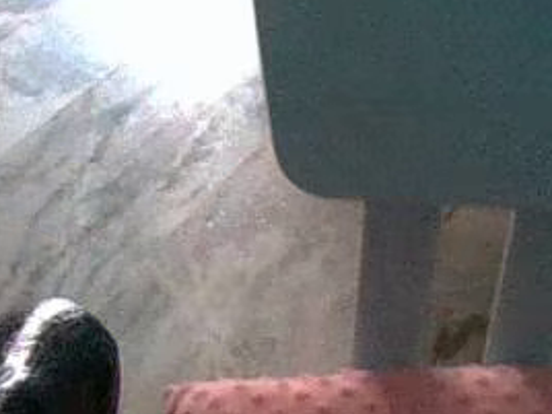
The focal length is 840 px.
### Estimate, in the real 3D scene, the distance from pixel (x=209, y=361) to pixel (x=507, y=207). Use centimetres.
Looks like 59.5 cm.

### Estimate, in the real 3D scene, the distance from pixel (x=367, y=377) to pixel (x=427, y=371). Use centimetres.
Looks like 4.0 cm.

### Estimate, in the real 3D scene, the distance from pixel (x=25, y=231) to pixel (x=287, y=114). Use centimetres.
Looks like 80.5 cm.

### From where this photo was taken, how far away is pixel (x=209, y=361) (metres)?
That's 1.023 m.

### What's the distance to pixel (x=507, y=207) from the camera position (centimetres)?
The camera is 50.4 cm from pixel (x=507, y=207).

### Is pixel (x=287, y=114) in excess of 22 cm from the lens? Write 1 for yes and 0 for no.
1

